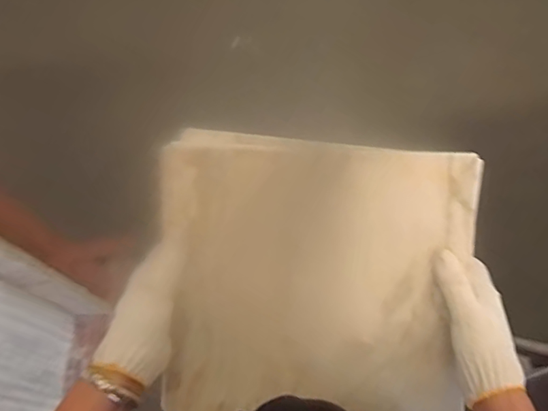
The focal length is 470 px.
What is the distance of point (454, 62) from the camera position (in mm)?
2631

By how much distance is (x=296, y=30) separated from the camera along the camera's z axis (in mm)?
2783

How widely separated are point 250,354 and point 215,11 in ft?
7.471

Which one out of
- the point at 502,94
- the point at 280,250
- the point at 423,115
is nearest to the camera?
the point at 280,250

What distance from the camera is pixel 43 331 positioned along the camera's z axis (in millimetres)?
1096

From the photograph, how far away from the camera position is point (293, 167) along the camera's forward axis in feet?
1.534

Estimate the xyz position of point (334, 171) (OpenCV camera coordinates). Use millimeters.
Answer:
(62, -34, 462)

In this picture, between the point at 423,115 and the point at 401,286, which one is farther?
the point at 423,115

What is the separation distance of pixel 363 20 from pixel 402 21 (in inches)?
9.24

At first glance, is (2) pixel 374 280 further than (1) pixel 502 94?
No

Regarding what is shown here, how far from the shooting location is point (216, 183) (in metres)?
0.473

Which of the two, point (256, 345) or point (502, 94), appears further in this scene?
point (502, 94)

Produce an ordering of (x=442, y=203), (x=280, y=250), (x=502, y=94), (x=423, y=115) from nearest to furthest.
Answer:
(x=442, y=203) < (x=280, y=250) < (x=502, y=94) < (x=423, y=115)

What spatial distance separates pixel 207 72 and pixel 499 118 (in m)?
1.702

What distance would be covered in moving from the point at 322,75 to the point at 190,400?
251.2 centimetres

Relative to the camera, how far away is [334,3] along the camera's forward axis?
2.677 meters

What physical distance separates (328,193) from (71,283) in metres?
0.835

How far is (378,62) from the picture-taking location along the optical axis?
2.773 meters

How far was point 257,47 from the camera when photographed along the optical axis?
2744 mm

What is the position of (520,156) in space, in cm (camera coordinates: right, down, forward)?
(137.4, -26.7, 241.9)

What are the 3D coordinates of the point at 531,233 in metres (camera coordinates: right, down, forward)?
(1.356, 0.151, 2.329)

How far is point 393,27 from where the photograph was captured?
2.629 metres

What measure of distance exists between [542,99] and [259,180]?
2473 mm
